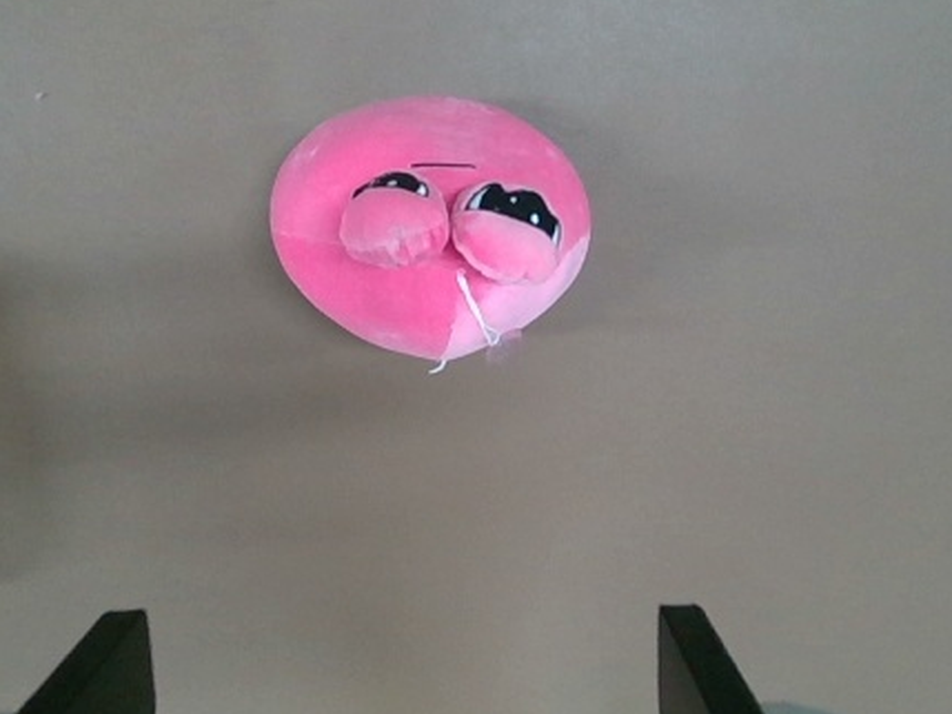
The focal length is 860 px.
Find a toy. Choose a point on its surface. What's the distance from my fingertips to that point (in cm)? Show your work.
Where the fingertips would meet: at (406, 624), depth ≈ 16.4 cm
Toy: at (429, 220), depth ≈ 39.2 cm
Forward = object depth − fingertip depth = 39.2 − 16.4 = 22.8 cm
Right of the fingertips ≈ -0.4 cm
Down from the fingertips ≈ -10.1 cm
Distance = √(forward² + right² + down²) = √(22.8² + (-0.4)² + (-10.1)²) = 24.9 cm
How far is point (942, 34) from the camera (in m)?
0.547
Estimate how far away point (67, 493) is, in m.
0.632
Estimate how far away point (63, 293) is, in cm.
59.6
